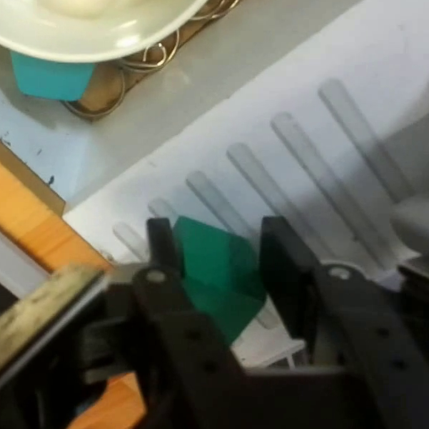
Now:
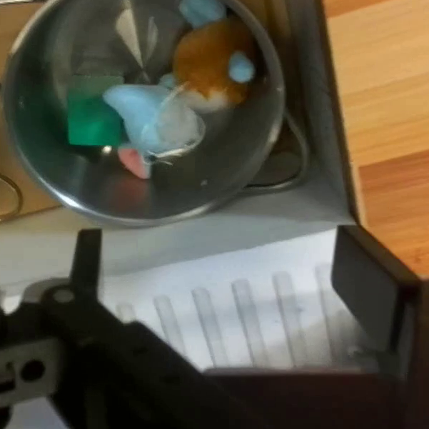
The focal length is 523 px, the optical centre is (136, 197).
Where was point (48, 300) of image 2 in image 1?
on the gripper
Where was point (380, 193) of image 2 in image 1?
out of view
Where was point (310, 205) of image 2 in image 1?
out of view
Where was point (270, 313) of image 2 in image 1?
out of view
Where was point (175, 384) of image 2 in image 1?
on the gripper
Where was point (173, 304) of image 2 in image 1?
out of view
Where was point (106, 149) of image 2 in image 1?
out of view
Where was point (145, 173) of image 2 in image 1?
out of view
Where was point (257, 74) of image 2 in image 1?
out of view
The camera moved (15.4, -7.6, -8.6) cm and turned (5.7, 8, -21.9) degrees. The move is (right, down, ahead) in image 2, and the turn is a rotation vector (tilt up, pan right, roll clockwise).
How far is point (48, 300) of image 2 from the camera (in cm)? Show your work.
Match in image 1: it moves with the camera, so can't triangulate
Estimated depth ~ 11.3 cm
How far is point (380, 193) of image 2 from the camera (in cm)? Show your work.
Match in image 1: out of view, so can't triangulate
Estimated depth ~ 21.0 cm
